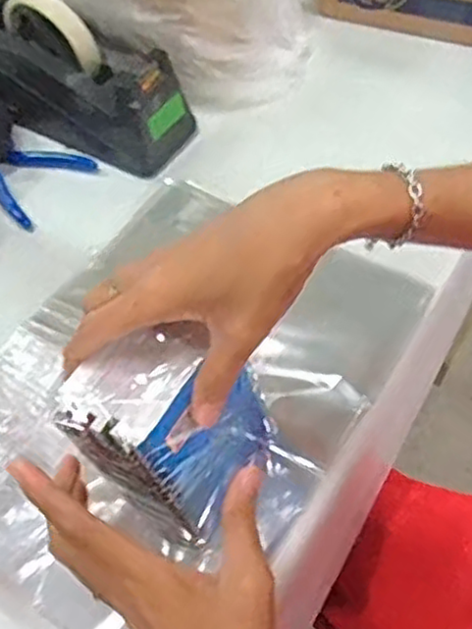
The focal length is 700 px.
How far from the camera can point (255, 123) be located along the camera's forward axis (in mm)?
652

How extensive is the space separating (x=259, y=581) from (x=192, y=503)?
0.270 feet

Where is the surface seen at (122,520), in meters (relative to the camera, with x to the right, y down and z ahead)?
(-0.071, 0.131, 0.461)

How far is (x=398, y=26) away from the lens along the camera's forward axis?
680 millimetres

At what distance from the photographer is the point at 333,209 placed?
12.34 inches

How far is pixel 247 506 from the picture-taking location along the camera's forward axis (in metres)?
0.366

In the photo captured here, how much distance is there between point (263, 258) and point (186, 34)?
0.367 m

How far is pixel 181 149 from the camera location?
24.87 inches

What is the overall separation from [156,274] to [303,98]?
375mm

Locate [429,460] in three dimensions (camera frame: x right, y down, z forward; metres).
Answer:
(0.356, 0.267, 1.254)

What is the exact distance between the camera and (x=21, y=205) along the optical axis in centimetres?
62.0

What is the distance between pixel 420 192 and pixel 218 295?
108 millimetres

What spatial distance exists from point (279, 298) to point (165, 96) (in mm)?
330

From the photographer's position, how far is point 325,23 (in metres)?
0.702

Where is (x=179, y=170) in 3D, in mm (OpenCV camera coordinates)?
(-48, -127, 623)

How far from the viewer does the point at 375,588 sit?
2.023ft

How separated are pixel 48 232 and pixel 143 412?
0.296m

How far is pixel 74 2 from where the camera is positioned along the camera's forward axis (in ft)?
1.947
